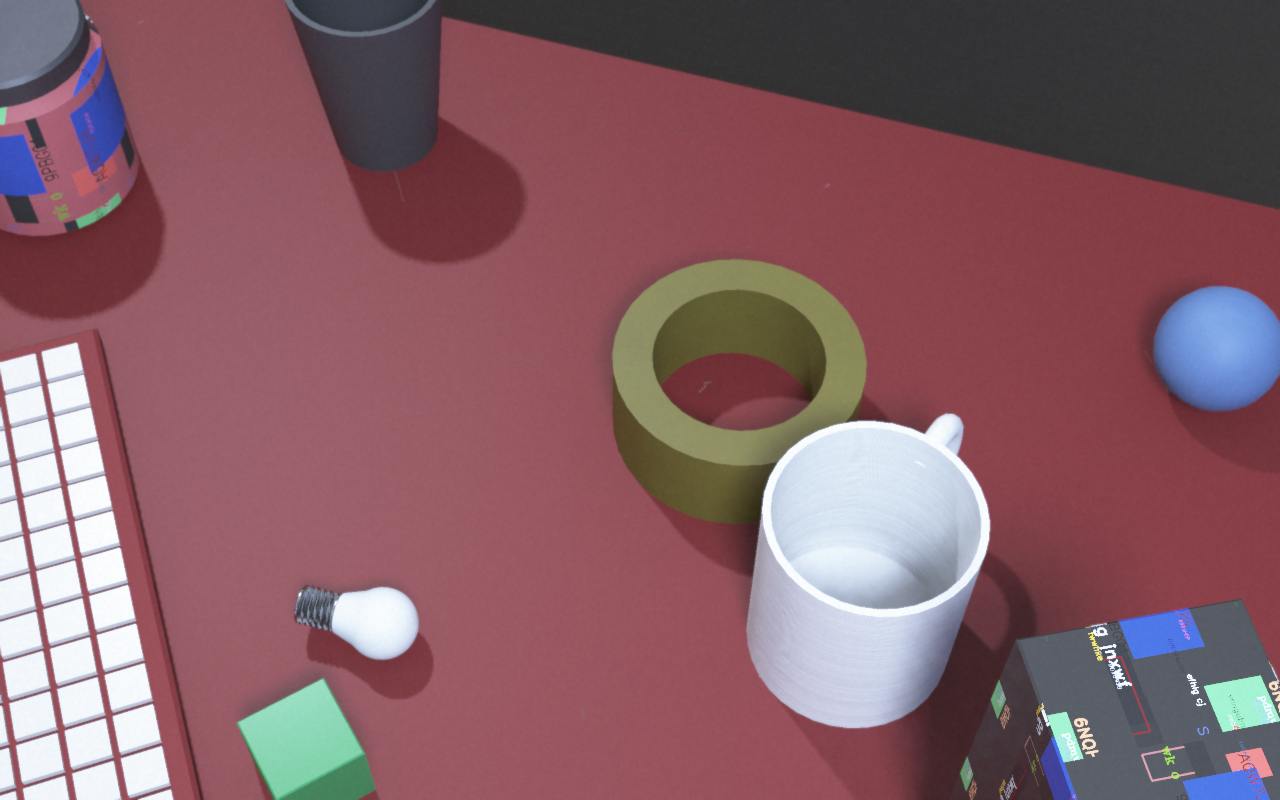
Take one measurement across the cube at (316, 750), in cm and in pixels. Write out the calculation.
Actual span ≈ 3.8 cm
Edges: (262, 777), (353, 732)
Span in the image = √((353 - 262)² + (777 - 732)²) = 102 px
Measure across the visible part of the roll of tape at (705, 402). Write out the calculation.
Actual span ≈ 11.9 cm
Edges: (634, 477), (818, 285)
Span in the image = √((818 - 634)² + (477 - 285)²) = 266 px
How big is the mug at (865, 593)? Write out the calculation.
Actual span ≈ 12.7 cm
Edges: (848, 727), (888, 423)
Span in the image = √((888 - 848)² + (727 - 423)²) = 307 px
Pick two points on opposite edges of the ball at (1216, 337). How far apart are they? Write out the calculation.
Actual span ≈ 5.6 cm
Edges: (1216, 286), (1216, 411)
Span in the image = 411 - 286 = 125 px
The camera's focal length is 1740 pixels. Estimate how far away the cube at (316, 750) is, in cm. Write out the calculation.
Distance from the camera = focal length · actual span / span in the image = 1740 · 3.8 / 102 = 64.8 cm
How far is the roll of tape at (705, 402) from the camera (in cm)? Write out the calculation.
Distance from the camera = focal length · actual span / span in the image = 1740 · 11.9 / 266 = 77.8 cm
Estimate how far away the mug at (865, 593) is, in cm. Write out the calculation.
Distance from the camera = focal length · actual span / span in the image = 1740 · 12.7 / 307 = 72.0 cm
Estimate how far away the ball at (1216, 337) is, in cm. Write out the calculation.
Distance from the camera = focal length · actual span / span in the image = 1740 · 5.6 / 125 = 78.0 cm
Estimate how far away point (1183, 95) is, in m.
1.200
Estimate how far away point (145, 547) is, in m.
0.745
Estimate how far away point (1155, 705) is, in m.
0.494
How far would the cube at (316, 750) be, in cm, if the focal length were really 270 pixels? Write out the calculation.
Distance from the camera = focal length · actual span / span in the image = 270 · 3.8 / 102 = 10.1 cm
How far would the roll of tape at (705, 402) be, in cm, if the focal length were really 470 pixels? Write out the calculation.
Distance from the camera = focal length · actual span / span in the image = 470 · 11.9 / 266 = 21.0 cm
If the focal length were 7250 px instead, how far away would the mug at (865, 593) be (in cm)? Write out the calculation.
Distance from the camera = focal length · actual span / span in the image = 7250 · 12.7 / 307 = 299.9 cm
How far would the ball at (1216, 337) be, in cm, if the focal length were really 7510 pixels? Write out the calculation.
Distance from the camera = focal length · actual span / span in the image = 7510 · 5.6 / 125 = 336.4 cm
